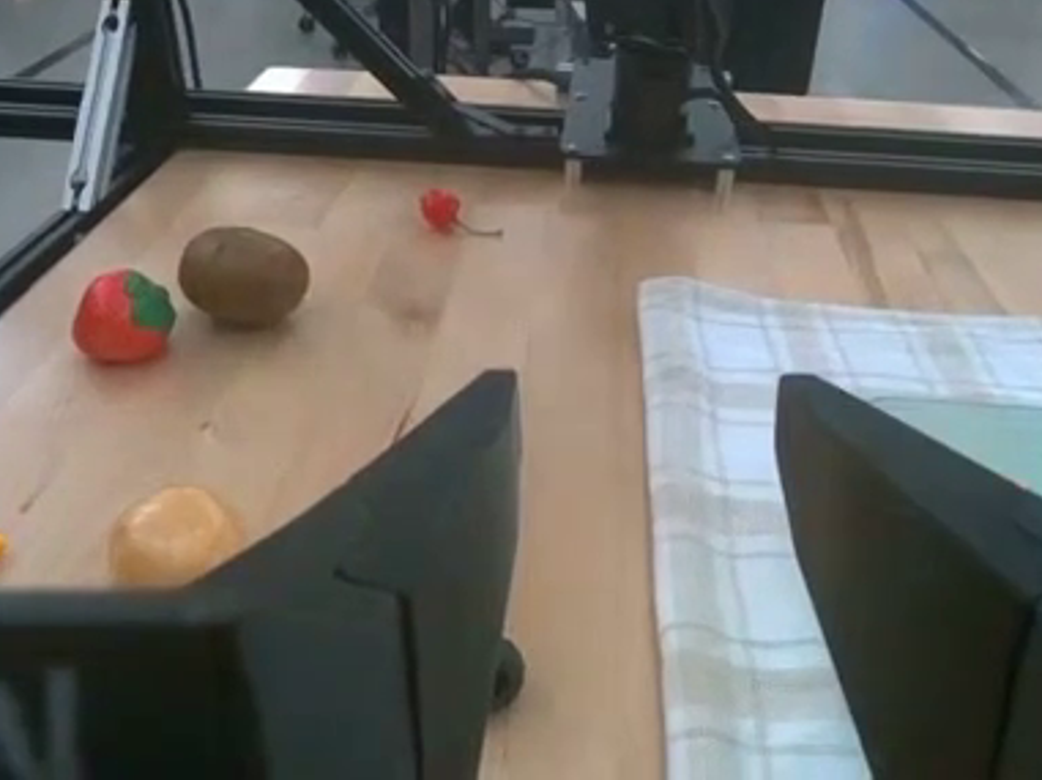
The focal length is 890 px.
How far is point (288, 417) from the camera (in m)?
0.405
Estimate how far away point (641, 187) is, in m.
0.624
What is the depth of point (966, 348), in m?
0.460
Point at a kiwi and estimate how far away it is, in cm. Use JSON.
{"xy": [242, 264], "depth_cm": 44.1}
